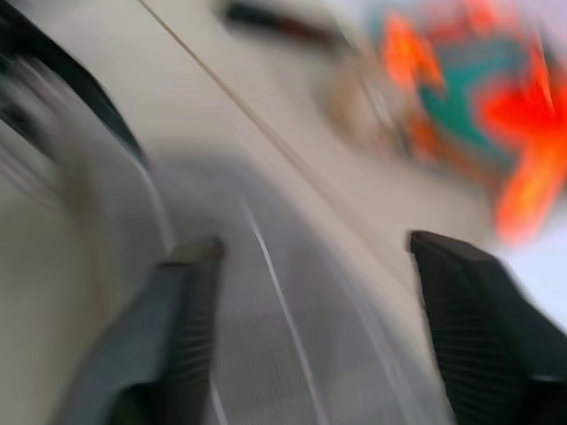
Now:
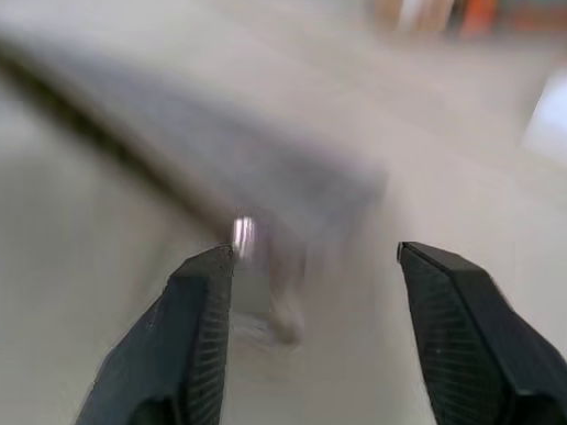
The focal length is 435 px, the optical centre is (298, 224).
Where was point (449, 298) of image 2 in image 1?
on the gripper
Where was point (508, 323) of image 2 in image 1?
on the gripper
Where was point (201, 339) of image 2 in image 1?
on the gripper
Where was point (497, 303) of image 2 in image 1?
on the gripper
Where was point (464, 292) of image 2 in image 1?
on the gripper
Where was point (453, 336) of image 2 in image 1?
on the gripper
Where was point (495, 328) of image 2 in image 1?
on the gripper
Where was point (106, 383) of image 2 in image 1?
on the gripper
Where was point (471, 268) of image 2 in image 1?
on the gripper
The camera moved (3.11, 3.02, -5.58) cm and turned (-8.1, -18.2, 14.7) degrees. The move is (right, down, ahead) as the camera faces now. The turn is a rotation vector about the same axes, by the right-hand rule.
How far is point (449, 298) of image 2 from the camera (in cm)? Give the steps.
In image 1: it moves with the camera, so can't triangulate
Depth: about 7.3 cm
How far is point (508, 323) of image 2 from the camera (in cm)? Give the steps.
In image 1: it moves with the camera, so can't triangulate
Depth: about 6.5 cm
